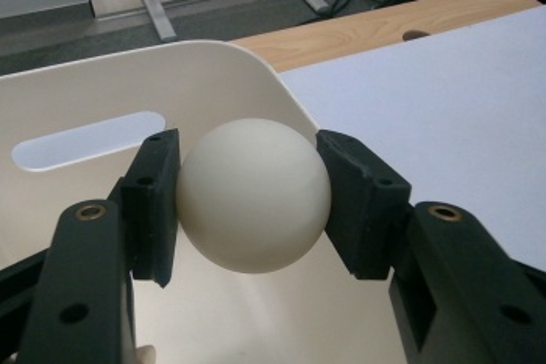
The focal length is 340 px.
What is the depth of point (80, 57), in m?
1.461
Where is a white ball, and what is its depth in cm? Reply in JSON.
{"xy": [251, 189], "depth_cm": 9.2}
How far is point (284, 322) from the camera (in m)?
0.224
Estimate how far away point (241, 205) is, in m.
0.092
